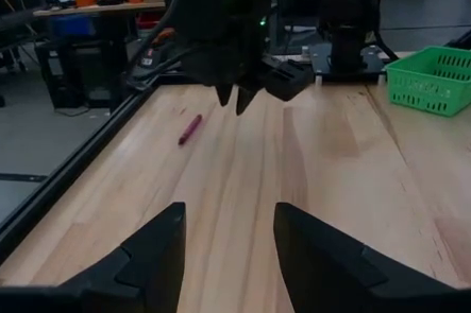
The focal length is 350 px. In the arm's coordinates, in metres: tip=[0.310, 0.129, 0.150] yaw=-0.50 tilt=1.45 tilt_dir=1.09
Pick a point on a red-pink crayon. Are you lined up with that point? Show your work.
Red-pink crayon: at (195, 124)
Spot straight below the gripper: below the image
Error right in the image ≈ -0.042 m
Error up in the image ≈ 0.404 m
Image right, in the arm's axes = (cos(yaw), sin(yaw)) = (cos(-0.50), sin(-0.50)) = (0.878, -0.479)
Image up, in the arm's axes = (-sin(yaw), cos(yaw)) = (0.479, 0.878)
Move = error right × image right + error up × image up = -0.042 × (0.878, -0.479) + 0.404 × (0.479, 0.878) = (0.157, 0.375) m
Goal = tip + move = (0.310, 0.129) + (0.157, 0.375) = (0.467, 0.504) m
Length of the move = √(0.157² + 0.375²) = 0.407 m
Lined up (within 0.02 m)? 0.407 ≥ 0.02, so no
